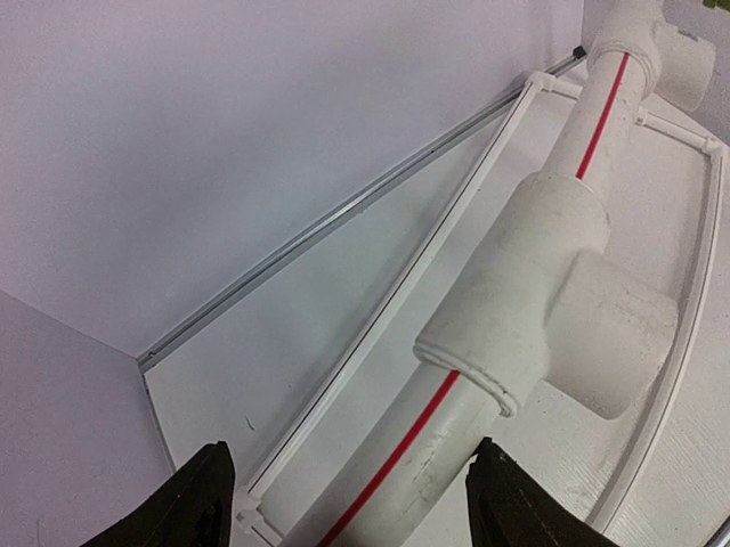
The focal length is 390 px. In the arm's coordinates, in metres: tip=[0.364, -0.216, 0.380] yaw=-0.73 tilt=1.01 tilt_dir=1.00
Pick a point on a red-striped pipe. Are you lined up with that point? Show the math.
Red-striped pipe: pixel (434, 422)
Spot straight below the gripper: (356, 462)
Gap right in the image: about 0.021 m
Gap up in the image: about 0.008 m
Image right, in the arm's axes = (cos(yaw), sin(yaw)) = (cos(-0.73), sin(-0.73)) = (0.745, -0.667)
Image up, in the arm's axes = (-sin(yaw), cos(yaw)) = (0.667, 0.745)
Move = gap right * image right + gap up * image up = 0.021 * (0.745, -0.667) + 0.008 * (0.667, 0.745) = (0.021, -0.008) m
Goal = tip + move = (0.364, -0.216) + (0.021, -0.008) = (0.385, -0.224) m
Distance to move = sqrt(0.021^2 + (-0.008)^2) = 0.022 m
Lined up (within 0.02 m)? 0.022 >= 0.02, so no
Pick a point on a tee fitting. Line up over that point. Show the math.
Tee fitting: pixel (548, 308)
Spot straight below the gripper: (356, 462)
Gap right in the image: about 0.051 m
Gap up in the image: about 0.031 m
Image right, in the arm's axes = (cos(yaw), sin(yaw)) = (cos(-0.73), sin(-0.73)) = (0.745, -0.667)
Image up, in the arm's axes = (-sin(yaw), cos(yaw)) = (0.667, 0.745)
Move = gap right * image right + gap up * image up = 0.051 * (0.745, -0.667) + 0.031 * (0.667, 0.745) = (0.059, -0.011) m
Goal = tip + move = (0.364, -0.216) + (0.059, -0.011) = (0.423, -0.227) m
Distance to move = sqrt(0.059^2 + (-0.011)^2) = 0.060 m
Lined up before moving (within 0.02 m)? 0.060 >= 0.02, so no
